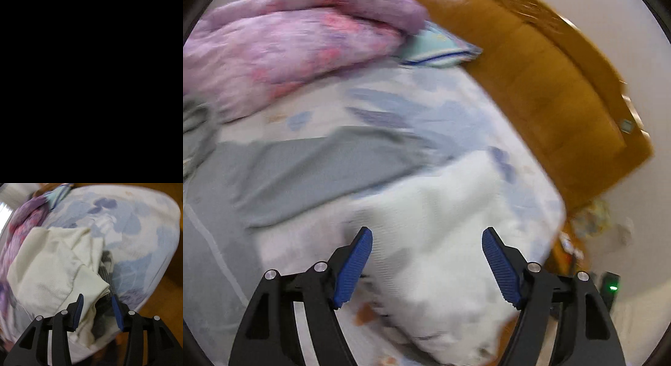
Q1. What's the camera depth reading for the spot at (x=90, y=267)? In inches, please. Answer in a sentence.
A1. The depth is 8.3in.

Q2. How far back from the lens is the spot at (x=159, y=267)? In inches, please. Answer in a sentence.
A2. It's 8.3in away.

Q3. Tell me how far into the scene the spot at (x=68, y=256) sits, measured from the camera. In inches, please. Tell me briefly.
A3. 8.7in.

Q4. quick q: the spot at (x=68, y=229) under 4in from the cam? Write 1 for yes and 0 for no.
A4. 0

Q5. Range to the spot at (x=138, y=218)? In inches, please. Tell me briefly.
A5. Depth: 10.4in.

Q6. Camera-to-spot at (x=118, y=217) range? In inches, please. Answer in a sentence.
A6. That's 11.8in.

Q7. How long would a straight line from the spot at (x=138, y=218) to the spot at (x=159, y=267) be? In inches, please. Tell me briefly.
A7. 8.8in or so.

